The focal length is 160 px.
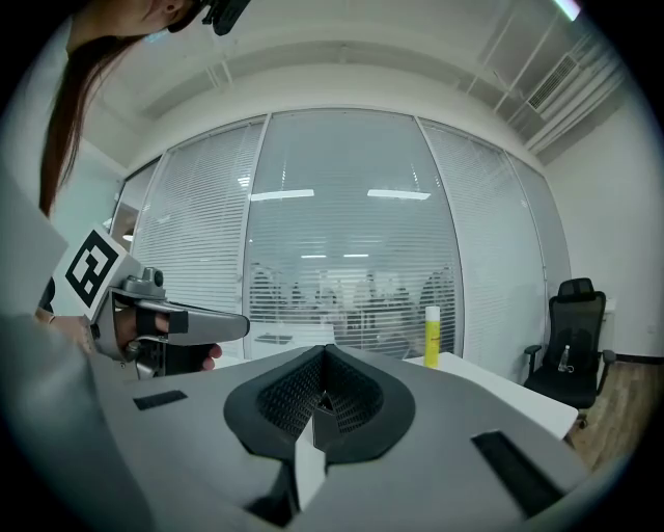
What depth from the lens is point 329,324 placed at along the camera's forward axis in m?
0.64

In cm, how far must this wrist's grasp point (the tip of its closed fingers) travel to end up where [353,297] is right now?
56.8

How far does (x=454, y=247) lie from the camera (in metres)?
0.68

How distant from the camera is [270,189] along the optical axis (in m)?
0.74

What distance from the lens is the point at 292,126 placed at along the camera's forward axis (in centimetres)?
81.5

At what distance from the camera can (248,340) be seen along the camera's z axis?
2.056 ft

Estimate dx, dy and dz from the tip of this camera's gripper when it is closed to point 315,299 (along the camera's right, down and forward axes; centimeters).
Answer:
(-5.8, 8.8, 55.3)

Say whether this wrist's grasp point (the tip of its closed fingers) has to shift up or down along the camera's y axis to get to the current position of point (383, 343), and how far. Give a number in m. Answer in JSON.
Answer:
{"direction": "down", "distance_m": 0.282}

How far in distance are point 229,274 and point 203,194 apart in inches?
22.03

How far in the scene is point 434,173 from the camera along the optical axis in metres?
0.75

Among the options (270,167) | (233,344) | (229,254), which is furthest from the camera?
(270,167)

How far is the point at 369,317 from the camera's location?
2.120ft

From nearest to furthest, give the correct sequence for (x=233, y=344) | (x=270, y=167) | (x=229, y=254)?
(x=233, y=344) → (x=229, y=254) → (x=270, y=167)

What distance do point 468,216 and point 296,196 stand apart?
0.96 meters

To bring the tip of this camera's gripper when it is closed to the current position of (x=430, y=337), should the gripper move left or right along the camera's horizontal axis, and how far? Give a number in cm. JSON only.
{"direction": "right", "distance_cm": 38.5}

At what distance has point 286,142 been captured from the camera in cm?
78.9

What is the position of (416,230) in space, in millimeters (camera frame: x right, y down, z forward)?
(416, -179, 701)

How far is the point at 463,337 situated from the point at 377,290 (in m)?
0.53

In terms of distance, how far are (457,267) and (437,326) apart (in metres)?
0.36

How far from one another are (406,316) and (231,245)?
88.2 cm

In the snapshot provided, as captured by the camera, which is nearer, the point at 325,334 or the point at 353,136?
the point at 325,334

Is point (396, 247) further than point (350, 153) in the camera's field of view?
No

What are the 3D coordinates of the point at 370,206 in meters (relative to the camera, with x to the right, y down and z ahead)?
(0.192, -0.293, 0.721)

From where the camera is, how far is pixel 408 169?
75.6cm

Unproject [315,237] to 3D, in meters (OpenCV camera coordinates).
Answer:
(-0.069, -0.132, 0.699)

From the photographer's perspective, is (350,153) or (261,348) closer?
(261,348)

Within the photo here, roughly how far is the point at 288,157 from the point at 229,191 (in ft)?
1.26
